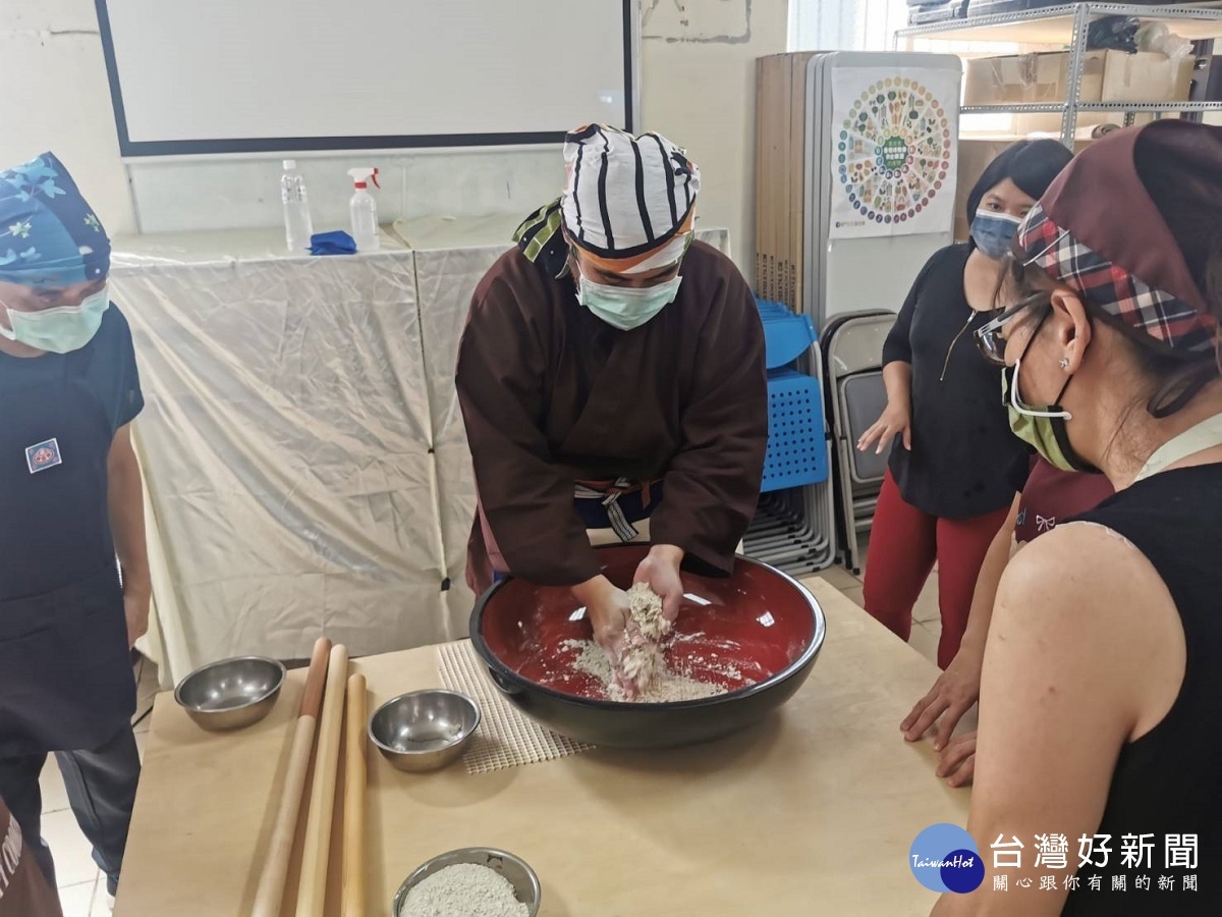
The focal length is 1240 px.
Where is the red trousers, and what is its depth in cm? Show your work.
Position in the image: (915, 560)
Endpoints: (888, 472), (942, 667)
Size in pixels = √((942 - 888)² + (667 - 472)²) = 202 px
True size ≈ 42.8 cm
Depth = focal length × true size / size in pixels = 1240 × 42.8 / 202 = 262.7 cm
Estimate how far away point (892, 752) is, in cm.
170.3
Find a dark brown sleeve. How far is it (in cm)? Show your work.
Position in the image: (517, 441)
Endpoints: (485, 277), (549, 583)
Size in pixels = √((549 - 485)² + (583 - 277)²) = 313 px
True size ≈ 49.7 cm
Depth = focal length × true size / size in pixels = 1240 × 49.7 / 313 = 196.9 cm
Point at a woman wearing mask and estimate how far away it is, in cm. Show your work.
Position in the image: (949, 412)
Endpoints: (905, 640), (1008, 148)
Size in pixels = √((1008 - 905)² + (640 - 148)²) = 503 px
True size ≈ 101.1 cm
Depth = focal length × true size / size in pixels = 1240 × 101.1 / 503 = 249.2 cm
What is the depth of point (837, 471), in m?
3.847
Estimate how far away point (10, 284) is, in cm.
192.7
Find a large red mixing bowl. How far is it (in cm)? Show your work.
Position in the image: (705, 647)
Endpoints: (483, 659), (820, 647)
Size in pixels = √((820 - 483)² + (659 - 647)²) = 337 px
True size ≈ 51.5 cm
Depth = focal length × true size / size in pixels = 1240 × 51.5 / 337 = 189.5 cm
